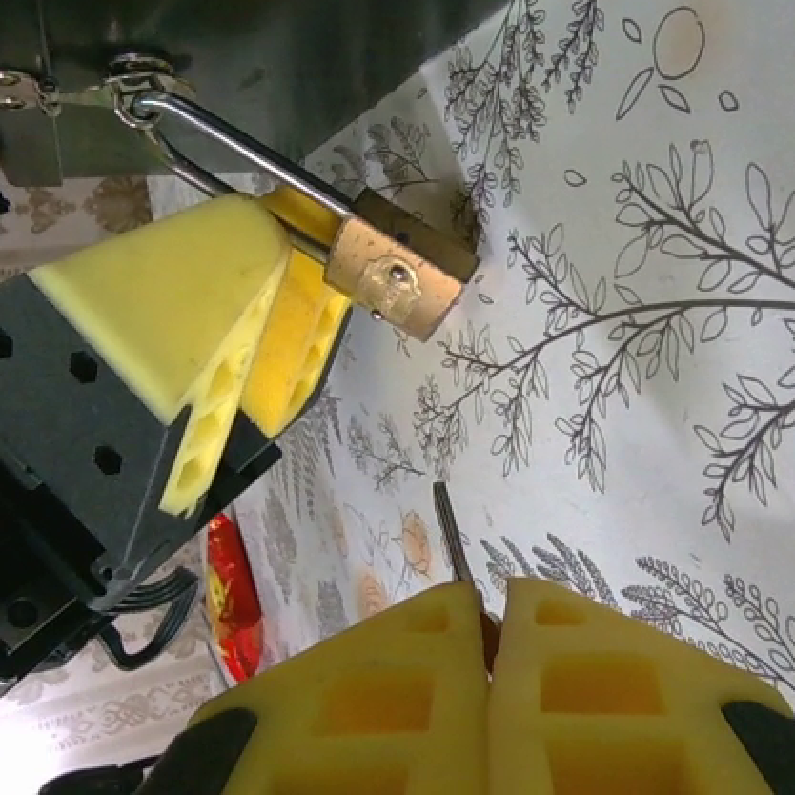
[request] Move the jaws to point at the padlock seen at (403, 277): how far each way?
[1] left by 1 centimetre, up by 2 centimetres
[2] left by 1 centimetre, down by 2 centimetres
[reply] [1]
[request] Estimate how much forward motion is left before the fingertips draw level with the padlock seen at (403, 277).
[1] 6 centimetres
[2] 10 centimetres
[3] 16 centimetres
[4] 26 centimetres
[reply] [1]
